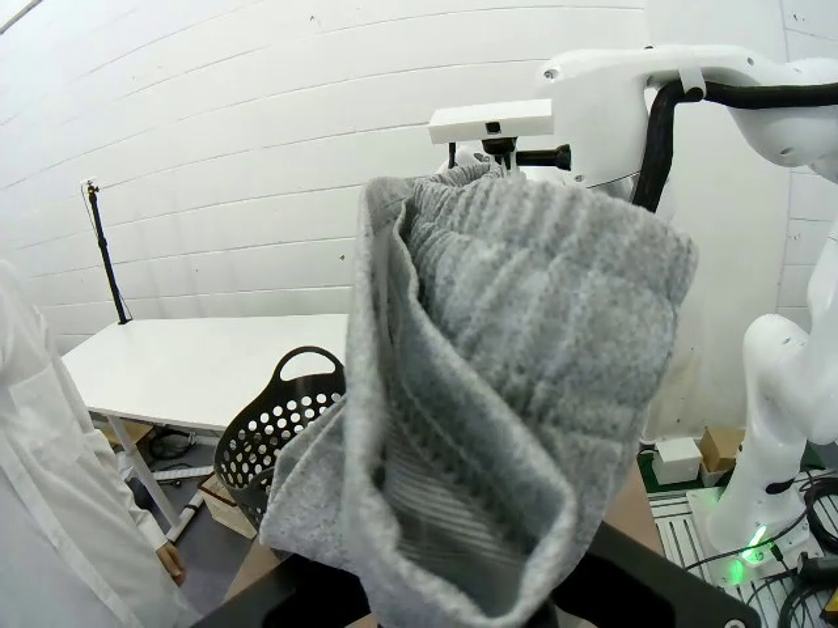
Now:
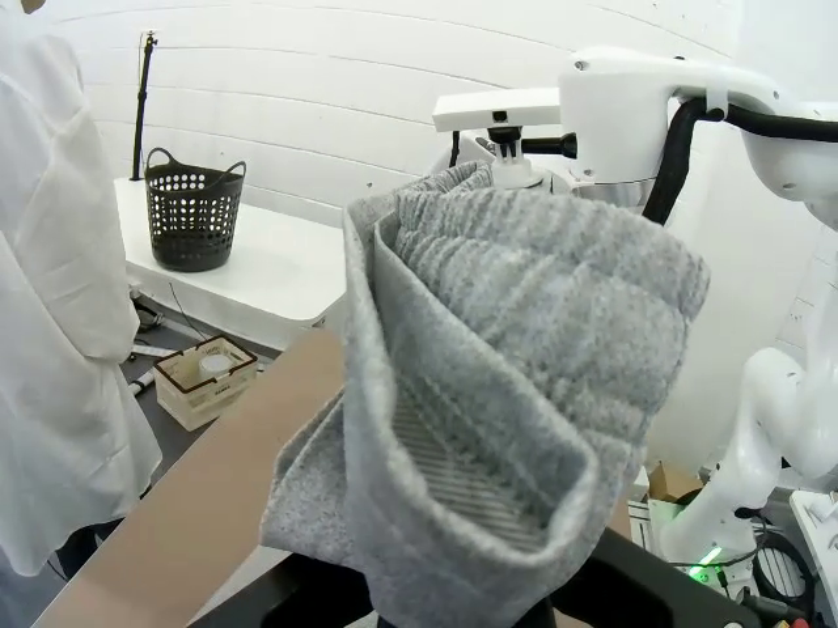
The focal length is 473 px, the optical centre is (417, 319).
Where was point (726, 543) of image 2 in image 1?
[769, 520]
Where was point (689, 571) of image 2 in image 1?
[741, 555]
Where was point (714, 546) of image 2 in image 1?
[758, 526]
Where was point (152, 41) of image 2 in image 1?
[93, 189]
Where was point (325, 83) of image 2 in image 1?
[267, 174]
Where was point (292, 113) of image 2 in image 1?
[247, 213]
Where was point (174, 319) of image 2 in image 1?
[205, 435]
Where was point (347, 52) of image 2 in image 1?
[278, 139]
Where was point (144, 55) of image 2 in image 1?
[91, 205]
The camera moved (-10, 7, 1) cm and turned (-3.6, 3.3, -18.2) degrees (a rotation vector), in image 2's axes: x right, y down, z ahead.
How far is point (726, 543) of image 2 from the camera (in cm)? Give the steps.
In image 1: (769, 520)
Lens distortion: too large to triangulate
Depth by eye ≈ 60.2 cm
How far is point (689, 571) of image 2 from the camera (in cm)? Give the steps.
In image 1: (741, 555)
Lens distortion: too large to triangulate
Depth by eye ≈ 62.6 cm
